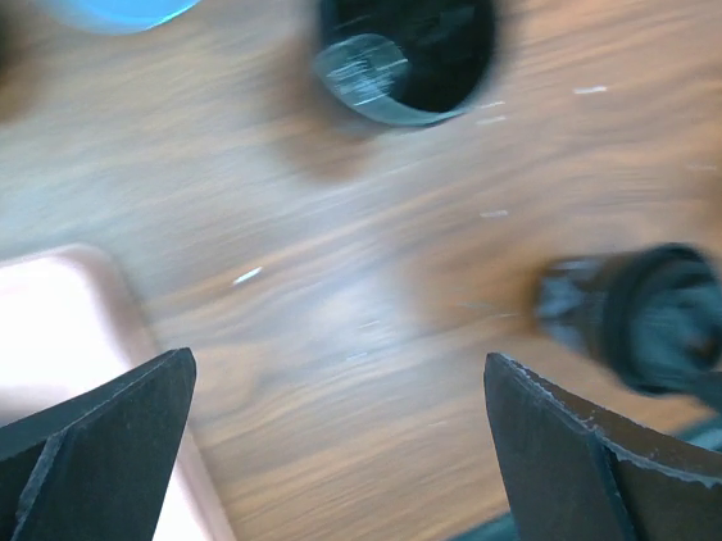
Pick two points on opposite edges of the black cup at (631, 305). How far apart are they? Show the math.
True span ≈ 7.9 cm
Edge pixels: (624, 254), (645, 392)
Span in pixels = √((645 - 624)² + (392 - 254)²) = 140 px
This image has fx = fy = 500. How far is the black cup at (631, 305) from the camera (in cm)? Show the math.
Distance from the camera = focal length · true span / span in pixels = 500 · 7.9 / 140 = 28.2 cm
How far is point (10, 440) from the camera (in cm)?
8.2
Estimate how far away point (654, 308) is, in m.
0.268
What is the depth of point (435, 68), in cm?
27.5
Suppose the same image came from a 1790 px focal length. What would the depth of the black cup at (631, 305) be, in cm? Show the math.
Distance from the camera = focal length · true span / span in pixels = 1790 · 7.9 / 140 = 101.0 cm
